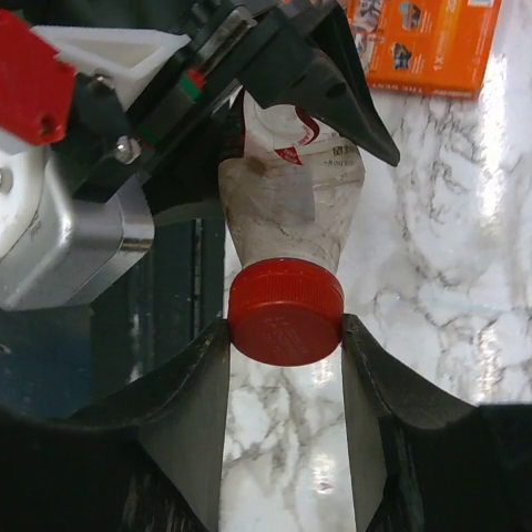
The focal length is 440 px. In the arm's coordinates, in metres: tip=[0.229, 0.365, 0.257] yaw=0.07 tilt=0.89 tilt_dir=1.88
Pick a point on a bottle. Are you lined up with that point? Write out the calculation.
Bottle: pixel (292, 176)
Where the gripper would land if it went straight down: (287, 325)
Gap right in the picture ≈ -0.009 m
Gap up in the picture ≈ 0.058 m
Picture right, in the arm's axes = (cos(yaw), sin(yaw)) = (cos(0.07), sin(0.07)) = (0.998, 0.070)
Picture up, in the arm's axes = (-sin(yaw), cos(yaw)) = (-0.070, 0.998)
Move = gap right × picture right + gap up × picture up = -0.009 × (0.998, 0.070) + 0.058 × (-0.070, 0.998) = (-0.013, 0.057) m
Target = tip + move = (0.229, 0.365) + (-0.013, 0.057) = (0.216, 0.422) m
Distance to move = √((-0.013)² + 0.057²) = 0.058 m
Lined up (within 0.02 m)? 0.058 ≥ 0.02, so no
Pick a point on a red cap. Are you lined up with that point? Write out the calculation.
Red cap: pixel (286, 302)
Where the gripper would land if it went straight down: (287, 325)
Gap right in the picture ≈ 0.006 m
Gap up in the picture ≈ 0.010 m
Picture right, in the arm's axes = (cos(yaw), sin(yaw)) = (cos(0.07), sin(0.07)) = (0.998, 0.070)
Picture up, in the arm's axes = (-sin(yaw), cos(yaw)) = (-0.070, 0.998)
Move = gap right × picture right + gap up × picture up = 0.006 × (0.998, 0.070) + 0.010 × (-0.070, 0.998) = (0.005, 0.010) m
Target = tip + move = (0.229, 0.365) + (0.005, 0.010) = (0.234, 0.375) m
Distance to move = √(0.005² + 0.010²) = 0.011 m
Lined up (within 0.02 m)? 0.011 < 0.02, so yes
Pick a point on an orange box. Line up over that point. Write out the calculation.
Orange box: pixel (427, 47)
Where the gripper would land if it went straight down: (287, 325)
Gap right in the picture ≈ 0.045 m
Gap up in the picture ≈ 0.188 m
Picture right, in the arm's axes = (cos(yaw), sin(yaw)) = (cos(0.07), sin(0.07)) = (0.998, 0.070)
Picture up, in the arm's axes = (-sin(yaw), cos(yaw)) = (-0.070, 0.998)
Move = gap right × picture right + gap up × picture up = 0.045 × (0.998, 0.070) + 0.188 × (-0.070, 0.998) = (0.032, 0.191) m
Target = tip + move = (0.229, 0.365) + (0.032, 0.191) = (0.261, 0.556) m
Distance to move = √(0.032² + 0.191²) = 0.194 m
Lined up to begin with (within 0.02 m)? 0.194 ≥ 0.02, so no
